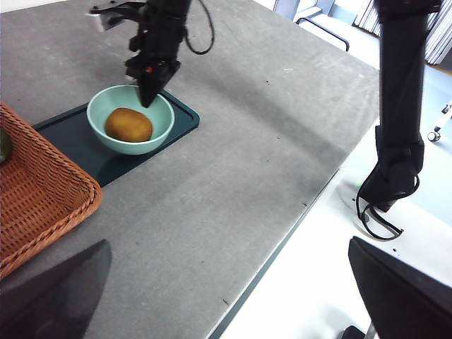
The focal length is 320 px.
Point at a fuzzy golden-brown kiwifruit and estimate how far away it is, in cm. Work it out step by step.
Location: (128, 125)
Endpoints: (106, 119), (152, 131)
Size in the image = sqrt((152 - 106)^2 + (131 - 119)^2) = 48 px
Real size ≈ 7.4 cm
Distance from the camera = focal length * real size / size in the image = 320 * 7.4 / 48 = 49.3 cm
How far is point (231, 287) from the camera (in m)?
0.425
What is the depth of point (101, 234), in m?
0.435
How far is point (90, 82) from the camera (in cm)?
63.1
